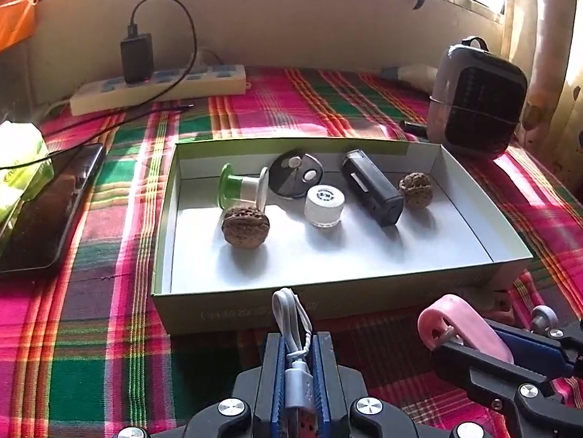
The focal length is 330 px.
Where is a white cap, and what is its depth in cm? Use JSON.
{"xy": [324, 206], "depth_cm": 21.8}
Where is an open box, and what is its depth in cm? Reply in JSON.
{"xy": [335, 307], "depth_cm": 17.1}
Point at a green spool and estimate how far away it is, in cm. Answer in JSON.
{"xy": [239, 188], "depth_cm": 21.5}
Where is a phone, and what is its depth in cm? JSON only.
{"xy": [46, 209], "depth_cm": 21.3}
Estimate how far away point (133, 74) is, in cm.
34.9
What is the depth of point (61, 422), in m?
0.121
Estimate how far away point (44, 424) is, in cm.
11.7
